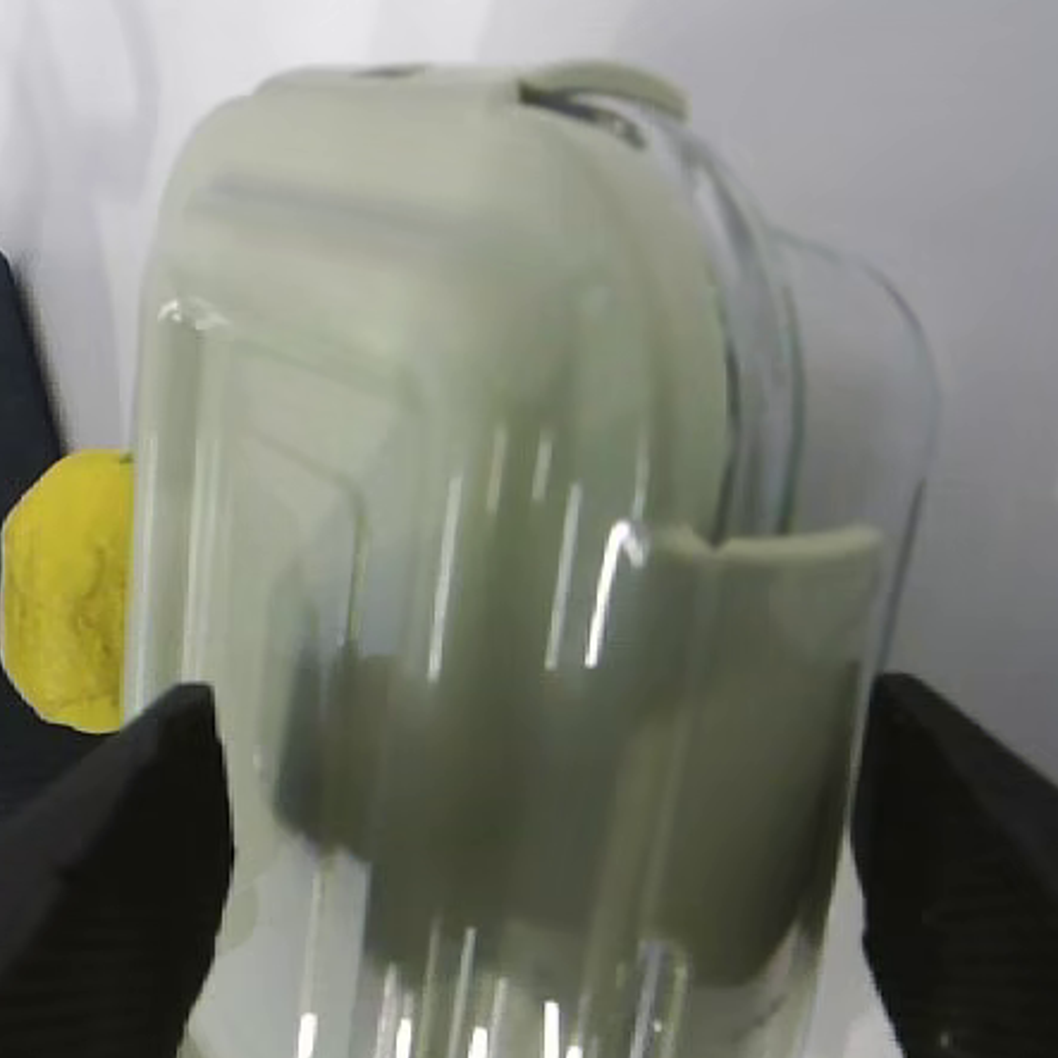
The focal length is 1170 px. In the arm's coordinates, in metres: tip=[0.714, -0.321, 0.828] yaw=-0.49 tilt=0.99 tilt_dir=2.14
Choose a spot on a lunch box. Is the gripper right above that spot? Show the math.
Lunch box: pixel (495, 581)
Going straight down, the gripper lands at: (533, 756)
Gap right in the image ≈ 0.016 m, ignoring height (the point only appears left of the landing spot because of the viewpoint)
Gap up in the image ≈ 0.020 m
Image right, in the arm's axes = (cos(yaw), sin(yaw)) = (cos(-0.49), sin(-0.49)) = (0.882, -0.471)
Image up, in the arm's axes = (-sin(yaw), cos(yaw)) = (0.471, 0.882)
Move = gap right · image right + gap up · image up = 0.016 · (0.882, -0.471) + 0.020 · (0.471, 0.882) = (0.024, 0.010) m
Target = tip + move = (0.714, -0.321) + (0.024, 0.010) = (0.738, -0.311) m
Distance to move = √(0.024² + 0.010²) = 0.026 m
Lined up (within 0.02 m)? 0.026 ≥ 0.02, so no
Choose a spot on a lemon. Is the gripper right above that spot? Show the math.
Lemon: pixel (70, 591)
Going straight down, the gripper lands at: (533, 756)
Gap right in the image ≈ -0.177 m
Gap up in the image ≈ 0.007 m
Image right, in the arm's axes = (cos(yaw), sin(yaw)) = (cos(-0.49), sin(-0.49)) = (0.882, -0.471)
Image up, in the arm's axes = (-sin(yaw), cos(yaw)) = (0.471, 0.882)
Move = gap right · image right + gap up · image up = -0.177 · (0.882, -0.471) + 0.007 · (0.471, 0.882) = (-0.153, 0.090) m
Target = tip + move = (0.714, -0.321) + (-0.153, 0.090) = (0.561, -0.231) m
Distance to move = √((-0.153)² + 0.090²) = 0.178 m
Lined up (within 0.02 m)? 0.178 ≥ 0.02, so no
